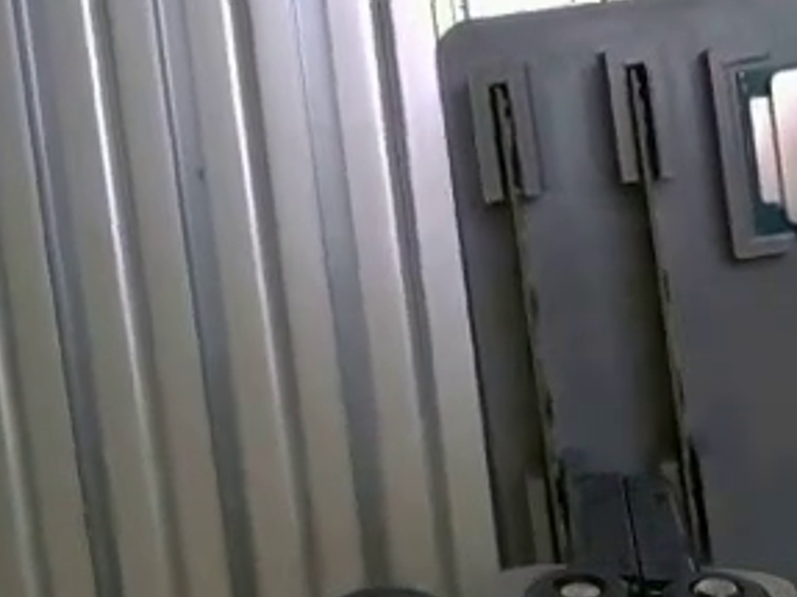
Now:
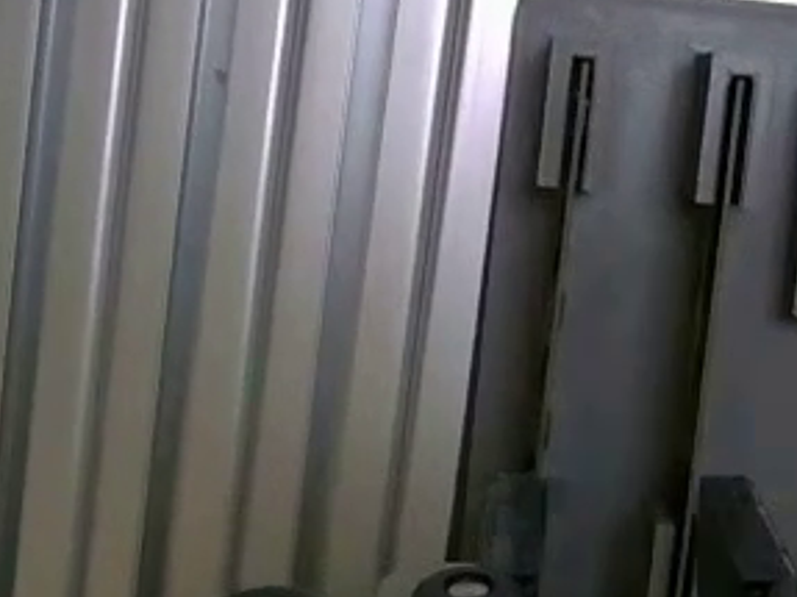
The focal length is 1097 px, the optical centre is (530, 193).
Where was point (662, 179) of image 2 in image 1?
[594, 169]
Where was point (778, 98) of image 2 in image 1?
[674, 75]
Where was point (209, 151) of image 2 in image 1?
[205, 242]
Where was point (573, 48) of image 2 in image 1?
[487, 78]
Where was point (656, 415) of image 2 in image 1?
[642, 372]
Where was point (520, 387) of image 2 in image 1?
[520, 377]
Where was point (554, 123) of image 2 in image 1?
[486, 145]
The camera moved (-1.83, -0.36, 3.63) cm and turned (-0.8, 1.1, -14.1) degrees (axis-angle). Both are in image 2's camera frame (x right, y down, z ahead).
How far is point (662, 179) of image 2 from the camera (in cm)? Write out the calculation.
Same point in image 1: (594, 169)
Lens distortion: small
Without the rotation = (594, 169) rotated by (0.8, -1.1, 14.1) degrees = (579, 168)
Disparity in x = 579 - 662 = -83 px
Pixels from centre = 579 - 530 = 49 px
Depth = (focal length * move right - pixels from centre * move ahead) / disparity = (1097 * (-1.83) - 49 * 3.63) / (-83) = (-2007.51 - 177.87) / (-83) = -2185.38 / (-83) = 26.3 cm
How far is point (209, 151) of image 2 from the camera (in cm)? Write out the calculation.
Same point in image 1: (205, 242)
Lens distortion: small
Without the rotation = (205, 242) rotated by (0.8, -1.1, 14.1) degrees = (182, 143)
Disparity in x = 182 - 209 = -27 px
Pixels from centre = 182 - 530 = -348 px
Depth = (focal length * move right - pixels from centre * move ahead) / disparity = (1097 * (-1.83) - (-348) * 3.63) / (-27) = (-2007.51 - (-1263.24)) / (-27) = -744.27 / (-27) = 27.6 cm
